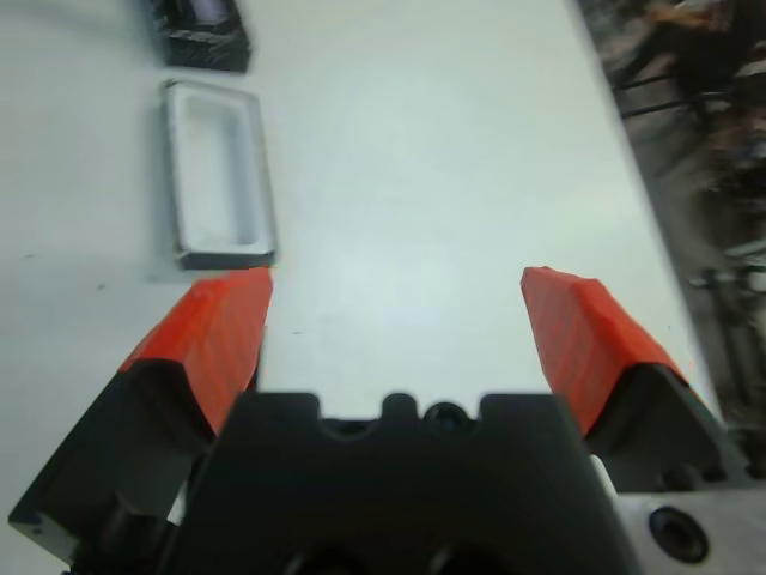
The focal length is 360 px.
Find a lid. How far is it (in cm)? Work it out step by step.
Pixel: (201, 29)
Edges: (153, 37), (247, 37)
Apparent size = 247 - 153 = 94 px
True size ~ 5.3 cm
Depth = focal length * true size / apparent size = 360 * 5.3 / 94 = 20.3 cm
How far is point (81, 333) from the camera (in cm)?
16.2
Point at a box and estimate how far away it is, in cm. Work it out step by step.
Pixel: (218, 174)
Edges: (170, 177), (267, 168)
Apparent size = sqrt((267 - 170)**2 + (177 - 168)**2) = 97 px
True size ~ 5.1 cm
Depth = focal length * true size / apparent size = 360 * 5.1 / 97 = 18.9 cm
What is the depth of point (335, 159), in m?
0.266
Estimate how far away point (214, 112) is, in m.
0.209
